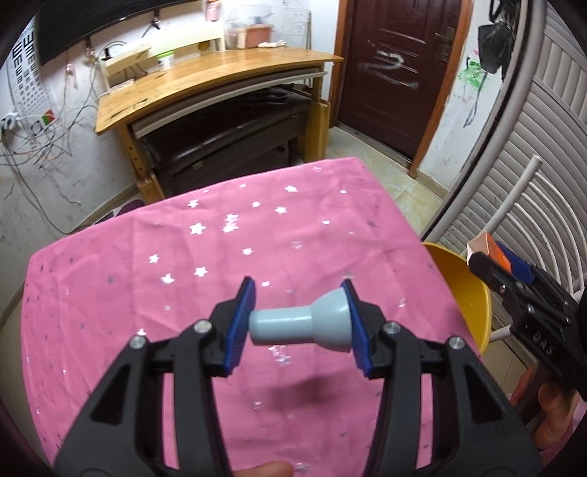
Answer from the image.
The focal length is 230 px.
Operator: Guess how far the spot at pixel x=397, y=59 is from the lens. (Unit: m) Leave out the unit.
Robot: 1.133
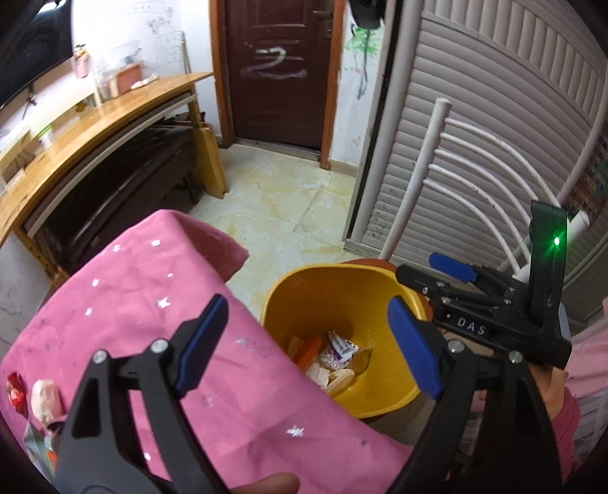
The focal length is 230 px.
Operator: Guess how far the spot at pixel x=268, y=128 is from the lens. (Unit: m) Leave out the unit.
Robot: 1.644
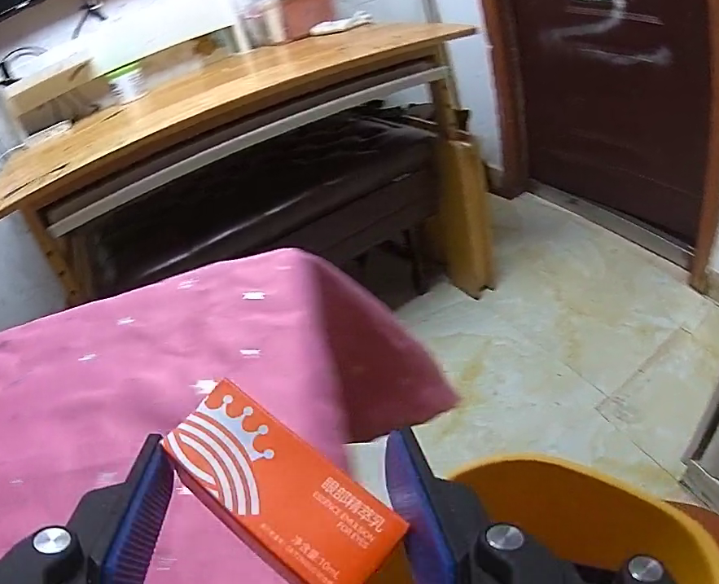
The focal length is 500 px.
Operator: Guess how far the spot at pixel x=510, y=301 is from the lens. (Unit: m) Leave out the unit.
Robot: 1.427
